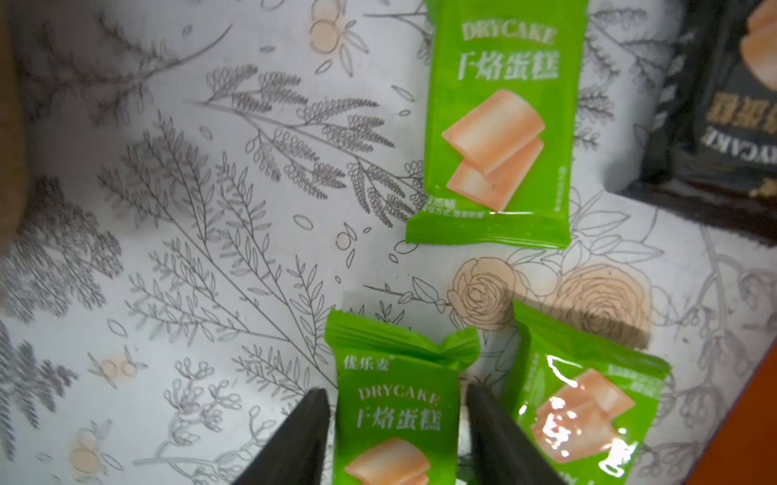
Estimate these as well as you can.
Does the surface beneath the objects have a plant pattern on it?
Yes, it does.

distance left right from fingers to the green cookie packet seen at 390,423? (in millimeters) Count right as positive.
-1

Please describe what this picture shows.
Several small snack packets lie on a white surface printed with leaves and flowers, with dark gripper fingers visible at the bottom edge.

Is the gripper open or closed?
The gripper is open.

